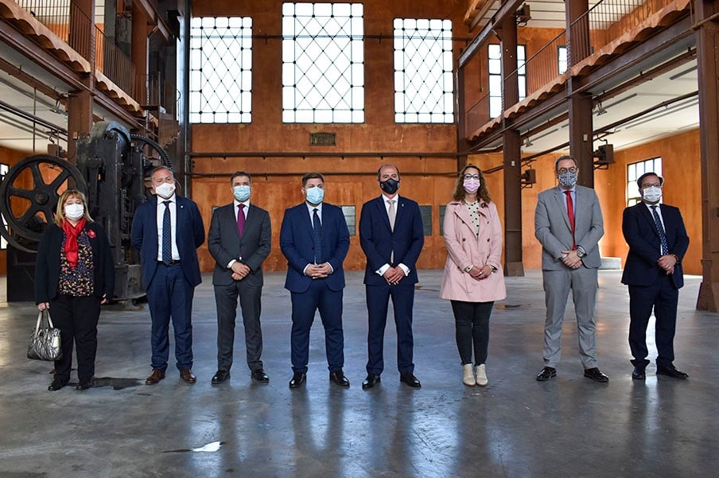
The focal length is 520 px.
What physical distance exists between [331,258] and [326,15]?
17408 mm

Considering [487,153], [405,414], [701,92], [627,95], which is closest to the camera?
[405,414]

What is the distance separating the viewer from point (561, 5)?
1791 centimetres

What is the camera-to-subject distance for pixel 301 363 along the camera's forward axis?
4.02 m

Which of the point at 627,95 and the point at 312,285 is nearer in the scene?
the point at 312,285

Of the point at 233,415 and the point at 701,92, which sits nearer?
the point at 233,415

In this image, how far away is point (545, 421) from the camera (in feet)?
10.3

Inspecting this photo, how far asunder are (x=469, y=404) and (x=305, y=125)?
16811 mm

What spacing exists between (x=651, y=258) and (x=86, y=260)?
4.38 meters

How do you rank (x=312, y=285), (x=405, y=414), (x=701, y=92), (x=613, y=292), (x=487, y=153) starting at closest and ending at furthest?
(x=405, y=414) → (x=312, y=285) → (x=701, y=92) → (x=613, y=292) → (x=487, y=153)

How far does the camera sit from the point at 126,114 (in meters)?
13.8

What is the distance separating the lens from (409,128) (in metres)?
19.5

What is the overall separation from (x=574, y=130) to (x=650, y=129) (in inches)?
280

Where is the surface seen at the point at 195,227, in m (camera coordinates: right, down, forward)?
(-1.39, -0.09, 4.38)

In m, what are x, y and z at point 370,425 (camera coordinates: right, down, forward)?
(0.06, 1.11, 3.08)

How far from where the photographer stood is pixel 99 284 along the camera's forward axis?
158 inches

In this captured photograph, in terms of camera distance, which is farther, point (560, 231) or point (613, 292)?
point (613, 292)

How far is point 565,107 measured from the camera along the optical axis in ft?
44.0

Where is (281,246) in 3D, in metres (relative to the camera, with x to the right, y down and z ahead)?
(-0.63, 0.06, 4.16)

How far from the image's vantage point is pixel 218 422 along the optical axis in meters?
3.15

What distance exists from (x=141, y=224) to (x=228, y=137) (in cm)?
1557

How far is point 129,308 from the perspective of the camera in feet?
28.7

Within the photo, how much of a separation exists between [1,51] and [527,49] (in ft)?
56.0
